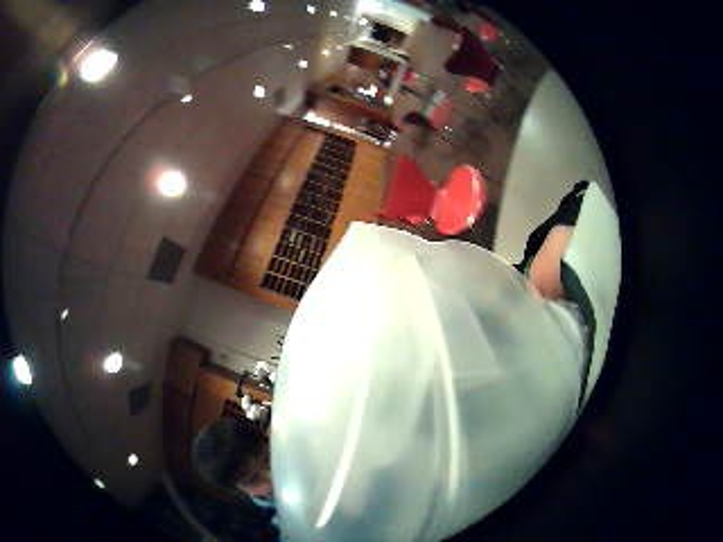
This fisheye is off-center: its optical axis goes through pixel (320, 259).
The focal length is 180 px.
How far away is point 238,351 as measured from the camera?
2909 mm

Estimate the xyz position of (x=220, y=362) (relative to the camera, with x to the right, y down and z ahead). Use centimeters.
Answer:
(-198.8, 205.6, 283.2)

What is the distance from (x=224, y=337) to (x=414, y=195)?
367.1 cm

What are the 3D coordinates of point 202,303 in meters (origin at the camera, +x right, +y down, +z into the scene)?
(-2.353, 0.893, 2.998)

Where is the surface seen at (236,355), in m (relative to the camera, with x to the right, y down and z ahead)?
(-1.630, 1.870, 2.889)

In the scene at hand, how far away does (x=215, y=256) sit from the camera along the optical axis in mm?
2929

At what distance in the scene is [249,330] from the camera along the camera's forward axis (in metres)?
2.997

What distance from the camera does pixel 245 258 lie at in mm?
2965

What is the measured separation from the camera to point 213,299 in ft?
9.937

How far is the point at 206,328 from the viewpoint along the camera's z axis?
115.20 inches

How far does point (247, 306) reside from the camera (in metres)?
3.072

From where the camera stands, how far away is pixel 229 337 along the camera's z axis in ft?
9.639

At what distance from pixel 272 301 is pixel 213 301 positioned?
4.177ft

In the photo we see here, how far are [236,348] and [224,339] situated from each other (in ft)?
0.924

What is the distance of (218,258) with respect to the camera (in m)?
2.927
